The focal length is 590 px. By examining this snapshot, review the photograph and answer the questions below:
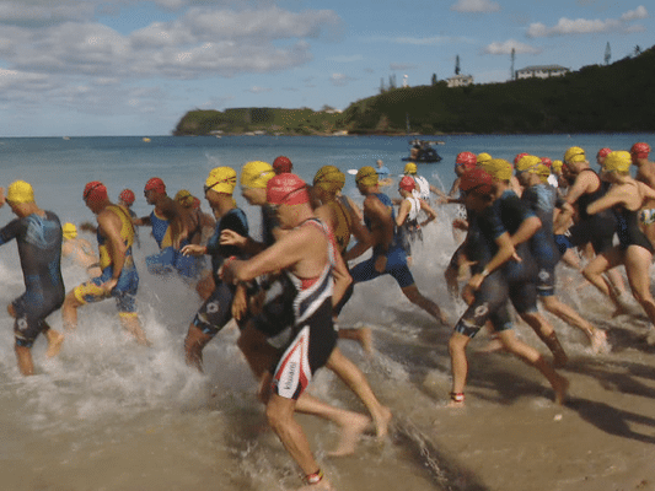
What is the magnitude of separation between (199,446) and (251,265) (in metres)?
1.86

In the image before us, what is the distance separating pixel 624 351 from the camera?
18.1ft

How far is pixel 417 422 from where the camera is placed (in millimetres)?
4247

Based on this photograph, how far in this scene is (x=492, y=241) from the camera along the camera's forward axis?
13.8ft

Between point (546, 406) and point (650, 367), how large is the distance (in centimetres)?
139

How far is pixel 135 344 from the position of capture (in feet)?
19.3

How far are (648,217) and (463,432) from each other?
4.94m

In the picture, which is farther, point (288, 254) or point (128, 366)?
point (128, 366)

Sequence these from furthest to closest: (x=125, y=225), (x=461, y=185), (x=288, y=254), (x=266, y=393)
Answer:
(x=125, y=225) → (x=461, y=185) → (x=266, y=393) → (x=288, y=254)

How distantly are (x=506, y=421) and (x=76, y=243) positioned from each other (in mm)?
6100

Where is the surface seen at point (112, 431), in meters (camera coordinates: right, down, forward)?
(-1.59, 1.37, 4.35)

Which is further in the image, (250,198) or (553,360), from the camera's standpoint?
(553,360)

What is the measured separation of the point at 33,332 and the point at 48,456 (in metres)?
1.27

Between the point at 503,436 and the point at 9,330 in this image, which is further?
the point at 9,330

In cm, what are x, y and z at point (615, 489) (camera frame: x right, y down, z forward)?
(161, 137, 326)

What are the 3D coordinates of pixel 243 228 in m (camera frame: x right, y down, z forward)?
(-0.60, -0.12, 4.24)

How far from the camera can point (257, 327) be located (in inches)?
131

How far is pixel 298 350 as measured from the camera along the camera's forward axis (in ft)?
9.87

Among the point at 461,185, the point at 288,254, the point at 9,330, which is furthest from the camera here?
the point at 9,330

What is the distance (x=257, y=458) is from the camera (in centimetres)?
388

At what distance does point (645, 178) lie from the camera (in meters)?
6.67

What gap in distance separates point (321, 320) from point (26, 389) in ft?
11.2

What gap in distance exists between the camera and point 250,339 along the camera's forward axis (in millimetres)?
3791
